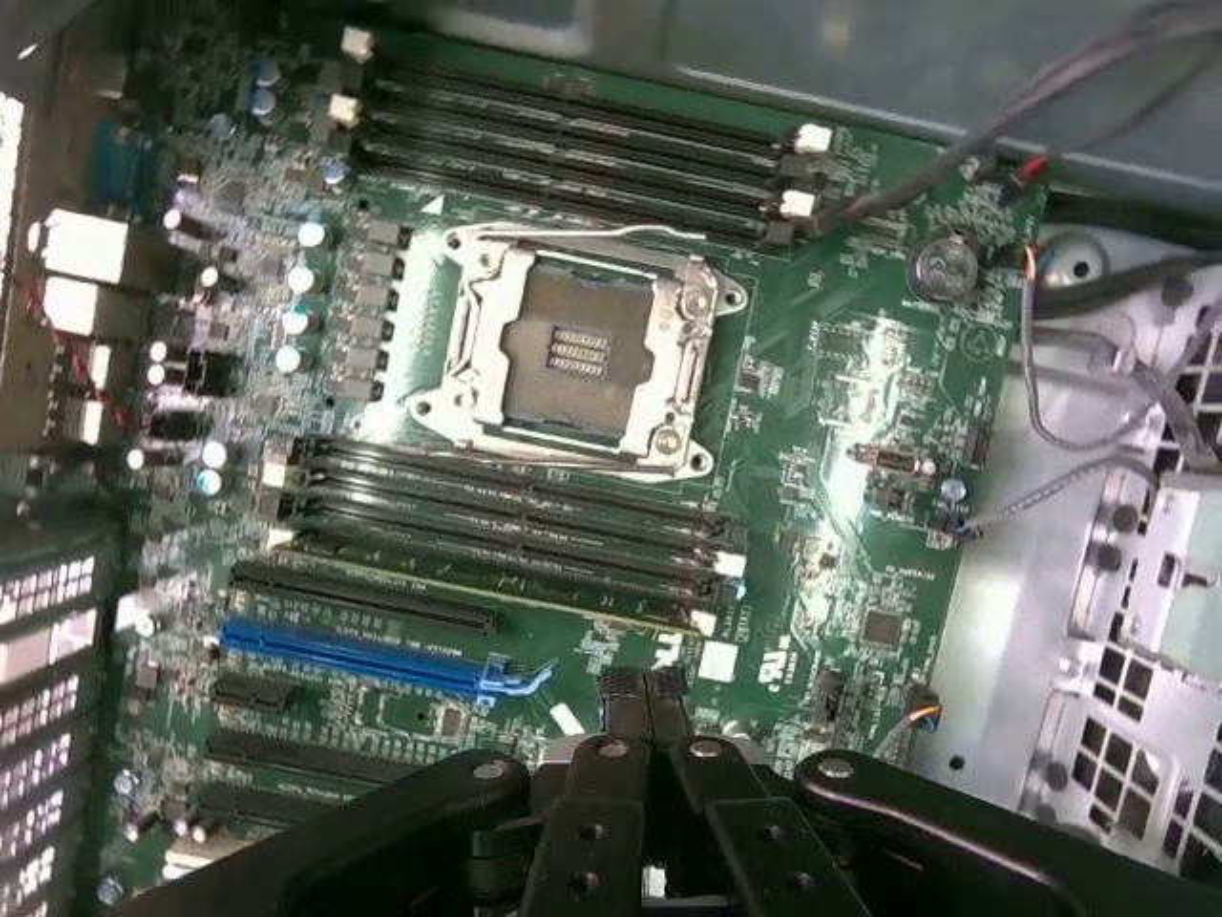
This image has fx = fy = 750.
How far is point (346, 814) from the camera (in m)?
0.088
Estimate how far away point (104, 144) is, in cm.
23.7
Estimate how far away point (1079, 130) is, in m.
0.224
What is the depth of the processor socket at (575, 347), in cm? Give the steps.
Physical size ≈ 8.4 cm
Edges: (453, 323), (702, 372)
Size in the image = √((702 − 453)² + (372 − 323)²) = 254 px
Depth = focal length × physical size ÷ size in the image = 750 × 8.4 ÷ 254 = 24.8 cm
